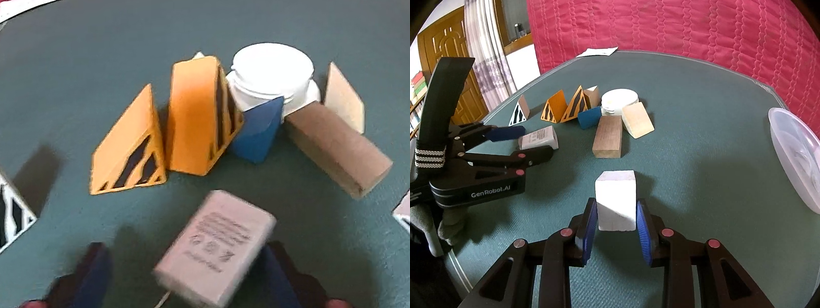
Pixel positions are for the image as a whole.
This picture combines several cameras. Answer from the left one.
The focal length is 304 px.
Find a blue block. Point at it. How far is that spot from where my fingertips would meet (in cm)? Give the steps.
Where the fingertips would meet: pixel (187, 247), depth ≈ 13.1 cm
Blue block: pixel (257, 132), depth ≈ 14.7 cm
Forward = object depth - fingertip depth = 14.7 - 13.1 = 1.6 cm
Right of the fingertips ≈ 3.5 cm
Down from the fingertips ≈ -5.2 cm
Straight-line distance = sqrt(forward^2 + right^2 + down^2) = sqrt(1.6^2 + 3.5^2 + (-5.2)^2) = 6.5 cm
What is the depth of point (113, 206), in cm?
15.0
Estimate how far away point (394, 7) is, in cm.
28.5
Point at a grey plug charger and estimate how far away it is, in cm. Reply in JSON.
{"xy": [216, 260], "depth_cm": 10.4}
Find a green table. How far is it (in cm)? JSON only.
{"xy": [88, 68], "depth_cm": 23.9}
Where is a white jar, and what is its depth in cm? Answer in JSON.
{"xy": [272, 78], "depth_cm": 16.5}
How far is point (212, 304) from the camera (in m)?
0.10
